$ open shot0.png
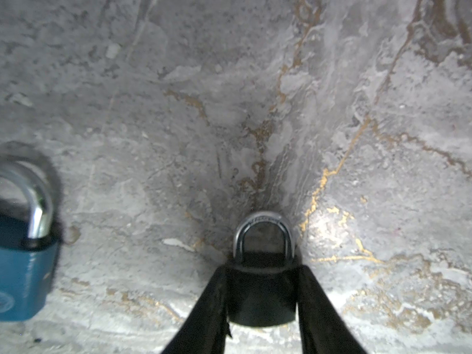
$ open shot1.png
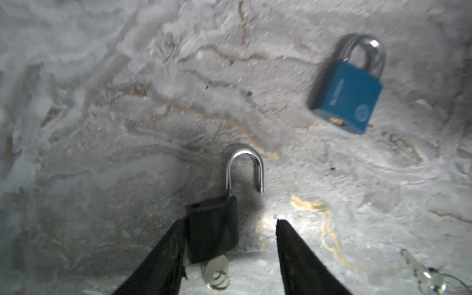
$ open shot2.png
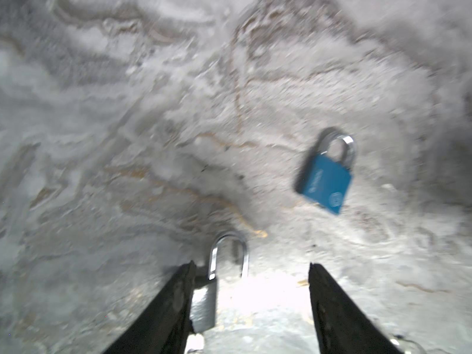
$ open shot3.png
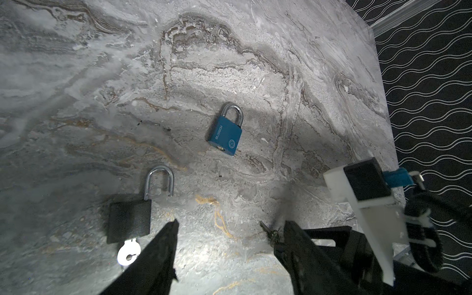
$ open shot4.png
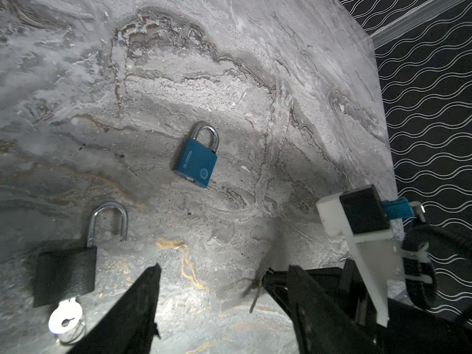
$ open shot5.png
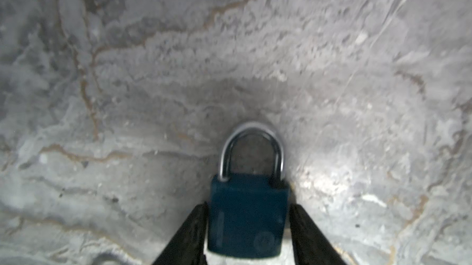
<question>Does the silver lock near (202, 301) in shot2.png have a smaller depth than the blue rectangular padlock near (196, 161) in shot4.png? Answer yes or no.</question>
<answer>Yes.</answer>
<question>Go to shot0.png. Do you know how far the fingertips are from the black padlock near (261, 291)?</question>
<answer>Approx. 0.5 inches.</answer>
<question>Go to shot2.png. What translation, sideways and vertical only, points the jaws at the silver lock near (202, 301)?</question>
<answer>1.2 inches to the left, 1.7 inches down.</answer>
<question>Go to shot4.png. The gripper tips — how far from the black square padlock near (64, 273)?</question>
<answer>Approx. 4.3 inches.</answer>
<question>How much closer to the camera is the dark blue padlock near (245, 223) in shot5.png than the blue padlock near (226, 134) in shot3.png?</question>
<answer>4.6 inches.</answer>
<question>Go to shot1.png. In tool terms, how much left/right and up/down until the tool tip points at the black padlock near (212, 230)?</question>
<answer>0.4 inches to the left, 0.1 inches up.</answer>
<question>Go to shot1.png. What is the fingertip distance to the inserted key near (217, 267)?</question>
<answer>Approx. 1.1 inches.</answer>
